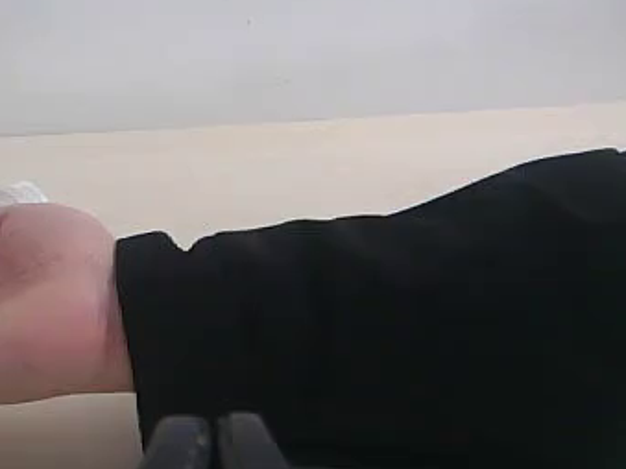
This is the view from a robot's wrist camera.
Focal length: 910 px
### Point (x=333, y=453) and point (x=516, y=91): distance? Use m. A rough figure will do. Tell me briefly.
Close to 0.47 m.

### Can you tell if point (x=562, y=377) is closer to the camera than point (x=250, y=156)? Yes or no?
yes

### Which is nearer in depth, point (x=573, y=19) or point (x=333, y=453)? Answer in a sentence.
Point (x=333, y=453) sits closer.

